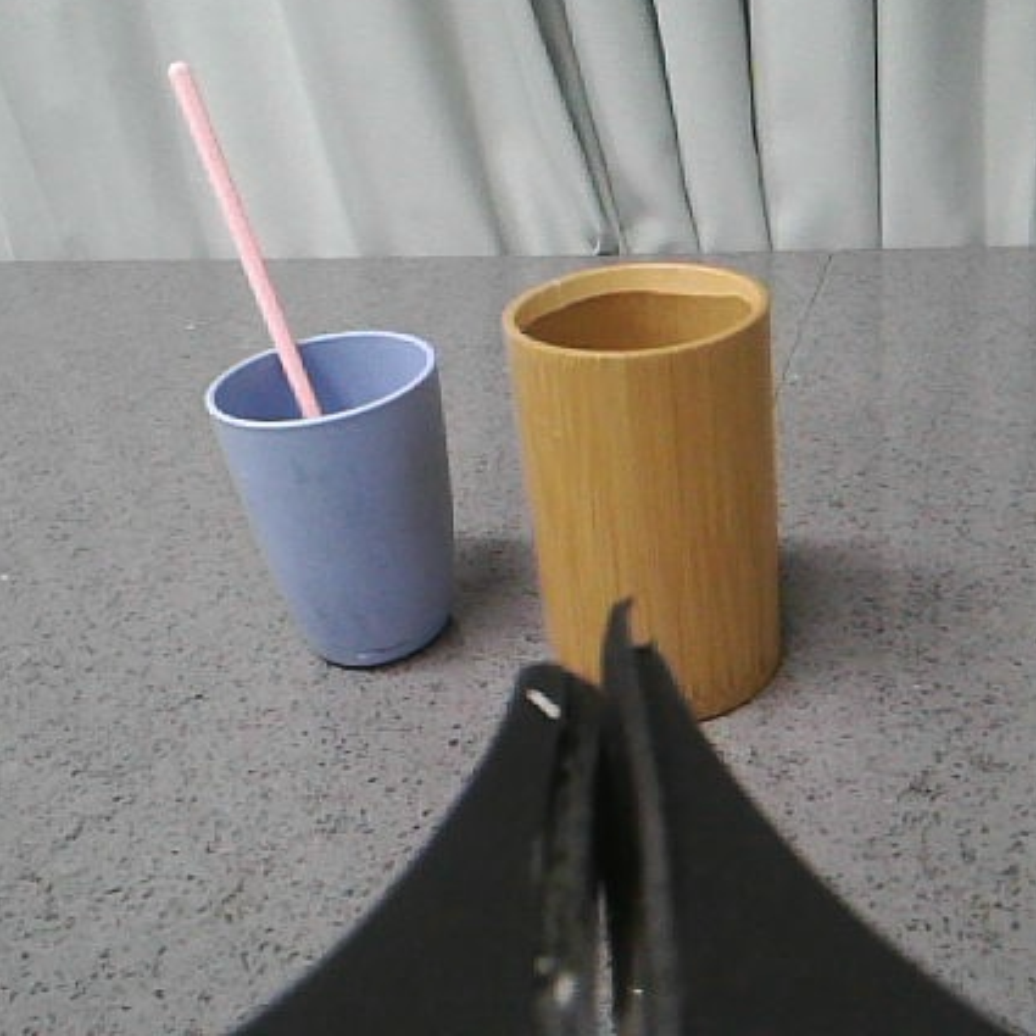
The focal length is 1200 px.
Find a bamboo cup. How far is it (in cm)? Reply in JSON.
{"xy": [637, 359], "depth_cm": 33.3}
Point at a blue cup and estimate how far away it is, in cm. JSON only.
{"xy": [344, 488], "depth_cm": 39.2}
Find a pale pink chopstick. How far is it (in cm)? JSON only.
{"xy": [181, 79], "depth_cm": 43.3}
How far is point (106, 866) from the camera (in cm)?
36.3
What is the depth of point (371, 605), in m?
0.418
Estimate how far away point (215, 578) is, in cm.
50.7
